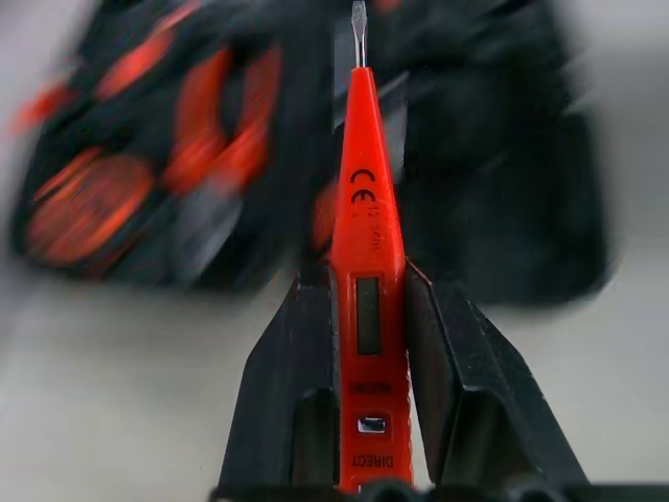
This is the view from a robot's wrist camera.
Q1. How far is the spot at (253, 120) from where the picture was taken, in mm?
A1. Approximately 216 mm.

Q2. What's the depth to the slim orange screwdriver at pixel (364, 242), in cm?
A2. Roughly 9.0 cm.

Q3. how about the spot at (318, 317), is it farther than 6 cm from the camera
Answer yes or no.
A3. Yes

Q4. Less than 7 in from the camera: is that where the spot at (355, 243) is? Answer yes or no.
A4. Yes

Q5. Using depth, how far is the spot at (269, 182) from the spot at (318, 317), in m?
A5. That's roughly 0.139 m.

